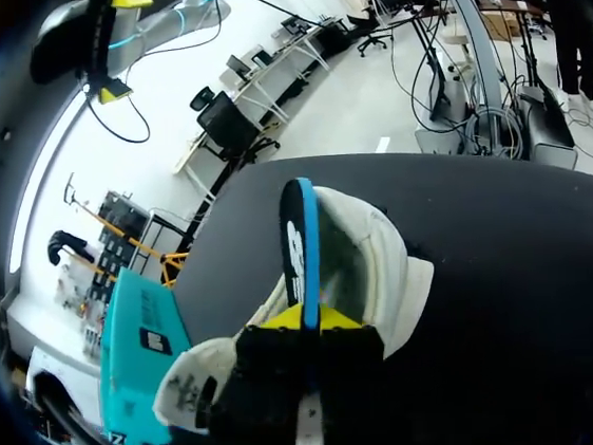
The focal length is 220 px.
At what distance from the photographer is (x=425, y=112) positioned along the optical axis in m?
0.79

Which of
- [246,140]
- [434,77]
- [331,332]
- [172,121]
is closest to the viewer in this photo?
[331,332]

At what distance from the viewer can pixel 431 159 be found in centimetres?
21.5

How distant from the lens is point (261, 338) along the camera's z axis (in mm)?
75

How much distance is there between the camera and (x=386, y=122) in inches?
59.88

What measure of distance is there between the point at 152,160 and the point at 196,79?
4.499 ft

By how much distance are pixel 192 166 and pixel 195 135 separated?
42.8 centimetres

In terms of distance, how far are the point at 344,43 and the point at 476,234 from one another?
4.87 metres

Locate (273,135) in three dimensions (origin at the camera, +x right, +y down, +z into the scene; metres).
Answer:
(-0.318, -1.182, 2.874)

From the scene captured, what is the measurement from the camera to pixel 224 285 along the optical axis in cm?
35.8

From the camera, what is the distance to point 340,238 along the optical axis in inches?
5.43

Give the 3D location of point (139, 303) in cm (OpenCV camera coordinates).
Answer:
(-32.2, 16.2, 34.7)

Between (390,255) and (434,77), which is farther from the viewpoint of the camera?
(434,77)

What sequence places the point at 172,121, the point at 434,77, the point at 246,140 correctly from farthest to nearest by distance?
the point at 172,121 → the point at 246,140 → the point at 434,77

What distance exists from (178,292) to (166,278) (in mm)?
2062

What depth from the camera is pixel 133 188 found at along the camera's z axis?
7.674 ft

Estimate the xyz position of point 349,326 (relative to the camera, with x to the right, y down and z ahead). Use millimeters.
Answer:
(23, 44, 86)

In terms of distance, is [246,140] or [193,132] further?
[193,132]

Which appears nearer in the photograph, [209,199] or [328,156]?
[328,156]

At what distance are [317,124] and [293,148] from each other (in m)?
0.38

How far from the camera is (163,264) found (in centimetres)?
209.4

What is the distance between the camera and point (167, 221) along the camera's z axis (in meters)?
2.66

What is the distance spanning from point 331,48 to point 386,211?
4838 millimetres
